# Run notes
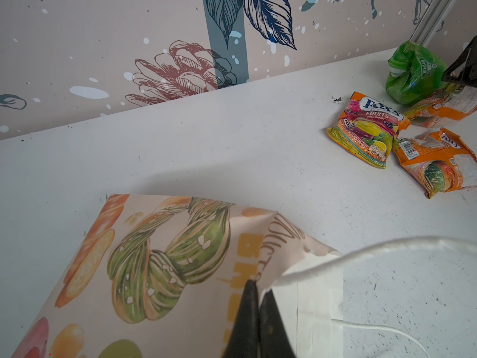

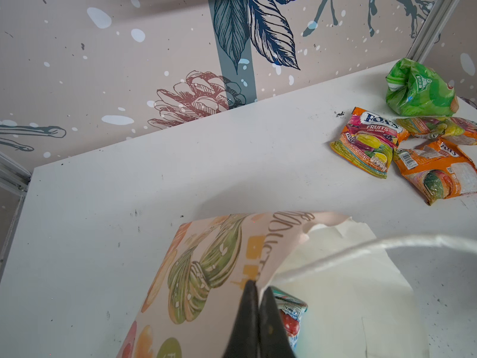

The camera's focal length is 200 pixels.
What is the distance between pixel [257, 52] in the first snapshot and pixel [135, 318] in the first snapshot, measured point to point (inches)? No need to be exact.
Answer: about 21 inches
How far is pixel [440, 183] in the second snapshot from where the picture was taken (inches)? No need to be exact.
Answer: about 14 inches
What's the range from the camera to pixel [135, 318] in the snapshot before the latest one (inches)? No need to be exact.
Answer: about 5 inches
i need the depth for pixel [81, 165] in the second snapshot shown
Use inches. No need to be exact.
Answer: about 21 inches
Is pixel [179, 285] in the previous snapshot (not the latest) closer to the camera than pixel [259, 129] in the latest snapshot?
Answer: yes
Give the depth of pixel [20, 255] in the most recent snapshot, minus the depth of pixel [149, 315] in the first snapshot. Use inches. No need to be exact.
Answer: 12 inches
